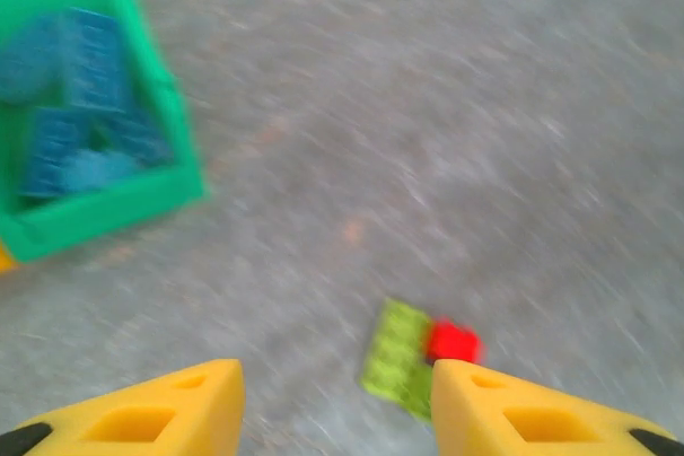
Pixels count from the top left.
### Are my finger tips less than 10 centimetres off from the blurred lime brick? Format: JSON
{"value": false}

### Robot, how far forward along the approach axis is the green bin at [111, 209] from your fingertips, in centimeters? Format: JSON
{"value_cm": 17.5}

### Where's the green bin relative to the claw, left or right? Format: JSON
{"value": "left"}

